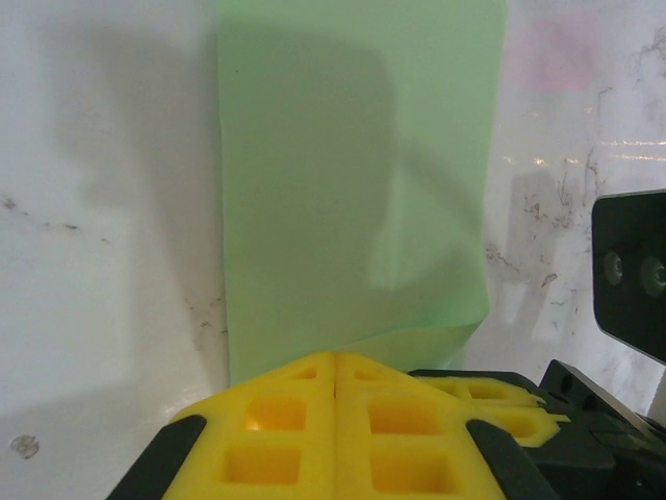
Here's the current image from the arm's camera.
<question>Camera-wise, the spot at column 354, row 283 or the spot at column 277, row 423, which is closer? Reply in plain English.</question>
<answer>Between the spot at column 277, row 423 and the spot at column 354, row 283, the nearer to the camera turns out to be the spot at column 277, row 423.</answer>
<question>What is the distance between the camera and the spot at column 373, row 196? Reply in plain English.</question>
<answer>Relative to the camera, the spot at column 373, row 196 sits at a depth of 4.4 inches.</answer>
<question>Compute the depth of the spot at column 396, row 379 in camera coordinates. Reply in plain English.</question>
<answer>The distance from the camera to the spot at column 396, row 379 is 3.0 inches.</answer>
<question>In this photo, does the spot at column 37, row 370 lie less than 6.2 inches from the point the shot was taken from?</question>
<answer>yes</answer>
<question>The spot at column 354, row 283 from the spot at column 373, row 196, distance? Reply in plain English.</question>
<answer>The vector from the spot at column 354, row 283 to the spot at column 373, row 196 has a length of 1.0 inches.</answer>
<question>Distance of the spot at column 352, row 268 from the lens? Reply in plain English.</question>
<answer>The camera depth at the spot at column 352, row 268 is 4.4 inches.</answer>
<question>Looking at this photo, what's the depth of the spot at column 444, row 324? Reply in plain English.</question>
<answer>In this image, the depth of the spot at column 444, row 324 is roughly 5.8 inches.</answer>
